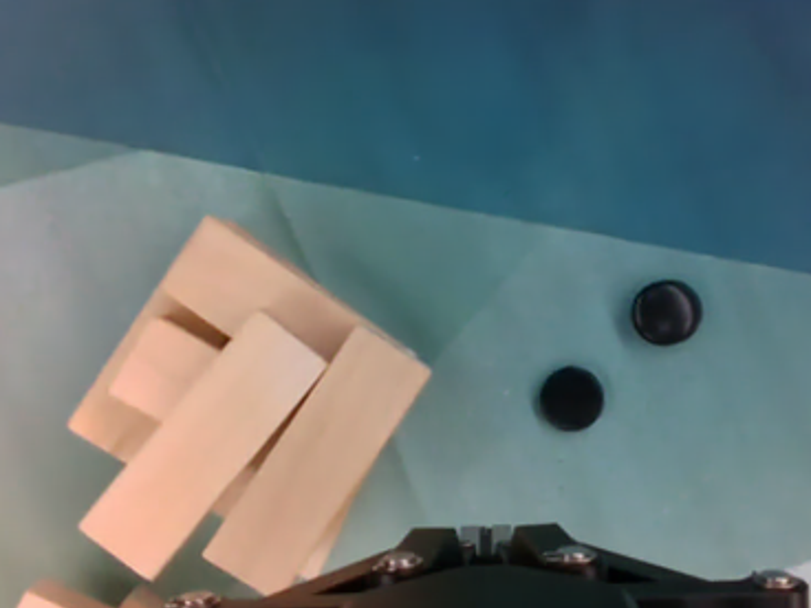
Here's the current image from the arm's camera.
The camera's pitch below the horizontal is 89 deg.
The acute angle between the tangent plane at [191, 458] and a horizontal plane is 2 deg.
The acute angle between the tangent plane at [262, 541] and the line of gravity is 88 deg.
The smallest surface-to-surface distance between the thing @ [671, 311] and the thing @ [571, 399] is 21 mm.
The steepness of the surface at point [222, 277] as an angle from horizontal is 10 deg.
